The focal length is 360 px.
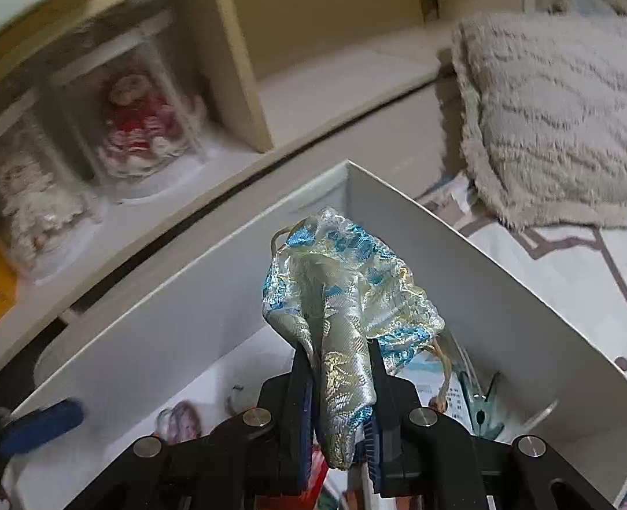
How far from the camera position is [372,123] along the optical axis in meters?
0.504

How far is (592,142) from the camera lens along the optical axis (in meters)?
0.289

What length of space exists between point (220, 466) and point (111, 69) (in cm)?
48.4

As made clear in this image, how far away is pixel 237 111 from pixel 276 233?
0.880 feet

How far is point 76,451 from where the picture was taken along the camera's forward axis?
211 millimetres

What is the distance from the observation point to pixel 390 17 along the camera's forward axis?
2.316ft

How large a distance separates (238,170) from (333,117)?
6.08 inches

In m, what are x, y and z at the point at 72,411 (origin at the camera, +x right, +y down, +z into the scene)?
(-0.134, 0.084, 0.149)

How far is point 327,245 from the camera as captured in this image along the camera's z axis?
5.48 inches

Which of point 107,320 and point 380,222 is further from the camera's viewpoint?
point 107,320

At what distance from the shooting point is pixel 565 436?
184 millimetres

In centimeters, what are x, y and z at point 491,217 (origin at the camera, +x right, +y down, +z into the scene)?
(18.1, -3.8, 33.1)

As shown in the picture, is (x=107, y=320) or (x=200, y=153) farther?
(x=200, y=153)

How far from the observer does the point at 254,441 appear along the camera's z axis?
0.070 metres

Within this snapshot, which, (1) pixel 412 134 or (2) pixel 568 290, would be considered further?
(1) pixel 412 134

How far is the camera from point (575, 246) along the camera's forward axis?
30.7cm

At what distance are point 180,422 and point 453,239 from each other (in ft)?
0.723

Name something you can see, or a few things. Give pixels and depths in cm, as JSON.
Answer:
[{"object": "blue-and-silver brocade drawstring pouch", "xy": [343, 300], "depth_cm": 11.3}, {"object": "knitted pillow", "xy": [612, 120], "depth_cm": 28.6}, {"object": "white box", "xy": [479, 288], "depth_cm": 20.2}]
